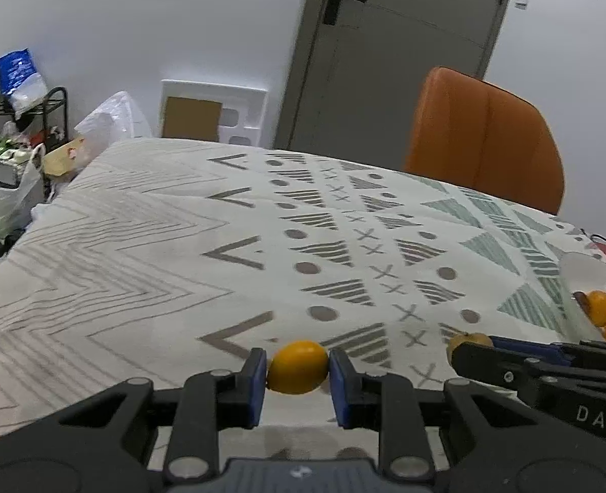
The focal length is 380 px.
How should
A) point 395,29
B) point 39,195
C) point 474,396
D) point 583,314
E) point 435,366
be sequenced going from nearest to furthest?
point 474,396 < point 435,366 < point 583,314 < point 39,195 < point 395,29

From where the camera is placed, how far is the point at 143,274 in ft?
0.756

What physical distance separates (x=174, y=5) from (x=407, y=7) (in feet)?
3.185

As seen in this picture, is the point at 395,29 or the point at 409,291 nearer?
the point at 409,291

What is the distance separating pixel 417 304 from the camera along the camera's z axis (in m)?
0.259

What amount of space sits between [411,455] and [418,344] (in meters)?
0.183

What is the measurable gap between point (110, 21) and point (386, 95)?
1260 mm

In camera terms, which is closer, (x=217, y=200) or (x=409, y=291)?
(x=409, y=291)

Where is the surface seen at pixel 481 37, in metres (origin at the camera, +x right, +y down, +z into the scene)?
(0.829, -0.985, 1.422)

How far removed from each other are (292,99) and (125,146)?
1.291 m

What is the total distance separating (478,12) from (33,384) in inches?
75.34

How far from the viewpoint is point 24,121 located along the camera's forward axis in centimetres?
127.8

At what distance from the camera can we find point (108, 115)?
1285mm

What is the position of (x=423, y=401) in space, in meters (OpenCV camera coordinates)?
(0.033, 0.042, 0.093)

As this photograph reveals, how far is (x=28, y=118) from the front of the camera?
4.202 ft

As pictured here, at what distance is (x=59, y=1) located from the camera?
44.26 inches

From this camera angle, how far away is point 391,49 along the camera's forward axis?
4.770 feet

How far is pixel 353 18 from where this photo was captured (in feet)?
4.489

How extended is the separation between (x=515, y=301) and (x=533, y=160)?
646 mm

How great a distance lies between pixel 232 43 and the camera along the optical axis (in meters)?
1.393

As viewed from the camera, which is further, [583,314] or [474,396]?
[583,314]

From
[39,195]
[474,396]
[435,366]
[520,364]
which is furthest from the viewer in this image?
[39,195]

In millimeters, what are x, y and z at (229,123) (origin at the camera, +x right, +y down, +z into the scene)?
(-319, -539, 1566)
